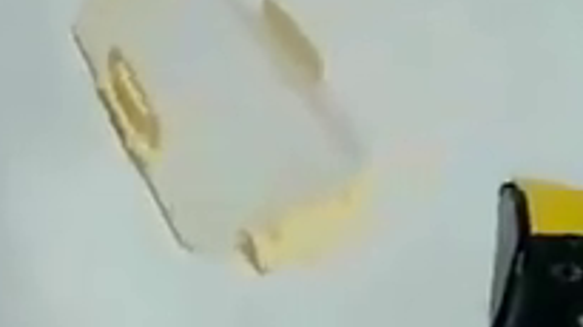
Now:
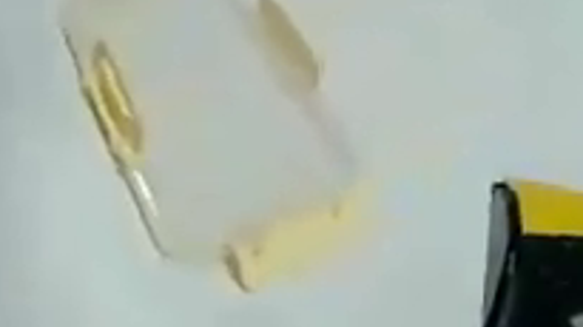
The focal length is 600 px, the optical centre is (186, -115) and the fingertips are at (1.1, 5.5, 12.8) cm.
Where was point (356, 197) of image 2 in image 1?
[364, 184]
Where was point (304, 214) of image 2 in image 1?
[315, 200]
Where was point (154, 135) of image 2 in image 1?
[171, 132]
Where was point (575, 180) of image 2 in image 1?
[580, 178]
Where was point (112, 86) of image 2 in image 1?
[128, 88]
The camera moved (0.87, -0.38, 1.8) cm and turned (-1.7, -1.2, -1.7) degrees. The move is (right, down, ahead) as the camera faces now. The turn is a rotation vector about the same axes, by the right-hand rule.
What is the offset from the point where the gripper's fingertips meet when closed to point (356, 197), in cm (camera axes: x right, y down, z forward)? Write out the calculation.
Match in image 1: (364, 184)
Lens distortion: too large to triangulate
Depth ~ 25.3 cm
Right of the camera ~ 8.2 cm
Down from the camera ~ 15.1 cm
Offset = (right, down, depth) - fingertips = (8.2, 15.1, 25.3) - (1.1, 5.5, 12.8) = (7.1, 9.6, 12.5) cm
Between the fingers? no
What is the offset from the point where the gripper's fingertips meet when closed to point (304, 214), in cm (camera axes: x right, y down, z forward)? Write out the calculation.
Match in image 1: (315, 200)
Lens distortion: too large to triangulate
Depth ~ 24.5 cm
Right of the camera ~ 5.4 cm
Down from the camera ~ 15.3 cm
Offset = (right, down, depth) - fingertips = (5.4, 15.3, 24.5) - (1.1, 5.5, 12.8) = (4.3, 9.8, 11.7) cm
Between the fingers? no
